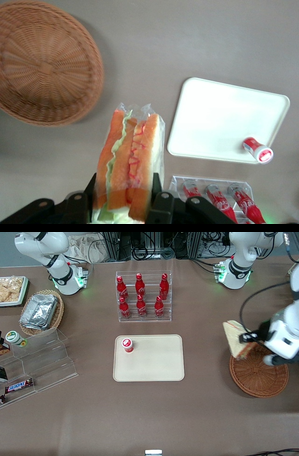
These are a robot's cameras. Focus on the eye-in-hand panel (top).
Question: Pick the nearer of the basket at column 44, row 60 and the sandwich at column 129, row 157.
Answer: sandwich

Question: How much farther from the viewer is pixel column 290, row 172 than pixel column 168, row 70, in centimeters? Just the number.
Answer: 19.2

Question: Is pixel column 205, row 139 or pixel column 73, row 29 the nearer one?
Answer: pixel column 73, row 29

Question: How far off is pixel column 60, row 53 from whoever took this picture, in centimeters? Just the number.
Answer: 45.6

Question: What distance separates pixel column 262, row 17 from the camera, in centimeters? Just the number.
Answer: 50.6

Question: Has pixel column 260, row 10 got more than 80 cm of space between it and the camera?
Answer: no

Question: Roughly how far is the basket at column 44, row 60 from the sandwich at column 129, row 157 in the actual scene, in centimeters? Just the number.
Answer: 43.0

